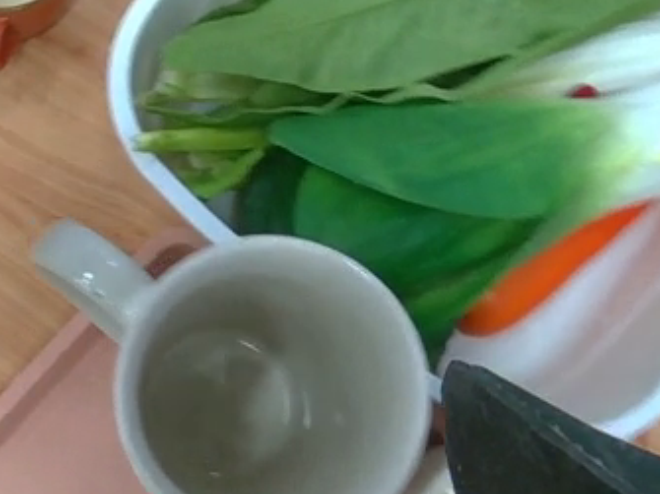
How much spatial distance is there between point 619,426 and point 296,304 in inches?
5.65

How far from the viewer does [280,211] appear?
1.092ft

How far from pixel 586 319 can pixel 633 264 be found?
0.124 ft

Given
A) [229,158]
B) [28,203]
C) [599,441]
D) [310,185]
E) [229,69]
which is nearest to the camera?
[599,441]

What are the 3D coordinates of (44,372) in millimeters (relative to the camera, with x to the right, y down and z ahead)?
(-121, 53, 344)

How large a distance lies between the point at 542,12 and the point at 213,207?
170mm

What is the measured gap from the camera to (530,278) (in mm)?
396

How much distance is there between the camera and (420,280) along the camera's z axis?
345 mm

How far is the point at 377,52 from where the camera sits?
363 mm

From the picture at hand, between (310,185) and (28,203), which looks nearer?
(310,185)

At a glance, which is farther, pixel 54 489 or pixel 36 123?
pixel 36 123

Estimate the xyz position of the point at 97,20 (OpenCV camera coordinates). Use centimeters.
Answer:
(-11.9, -11.5, 42.2)

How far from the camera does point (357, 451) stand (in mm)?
289

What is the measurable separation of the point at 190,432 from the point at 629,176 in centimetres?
21.7

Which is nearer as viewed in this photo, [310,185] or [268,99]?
[310,185]

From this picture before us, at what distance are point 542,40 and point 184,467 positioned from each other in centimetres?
24.8

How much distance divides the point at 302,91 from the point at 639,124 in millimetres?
142

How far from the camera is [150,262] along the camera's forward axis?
1.201 feet

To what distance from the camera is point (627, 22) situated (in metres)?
0.429

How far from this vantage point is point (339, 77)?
35.9 cm

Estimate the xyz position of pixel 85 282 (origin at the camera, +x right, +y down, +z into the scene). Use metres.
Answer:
(-0.076, 0.011, 0.253)

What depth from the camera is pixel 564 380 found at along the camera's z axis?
414mm

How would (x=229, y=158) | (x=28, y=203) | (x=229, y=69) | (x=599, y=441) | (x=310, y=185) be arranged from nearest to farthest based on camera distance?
(x=599, y=441) → (x=310, y=185) → (x=229, y=69) → (x=229, y=158) → (x=28, y=203)
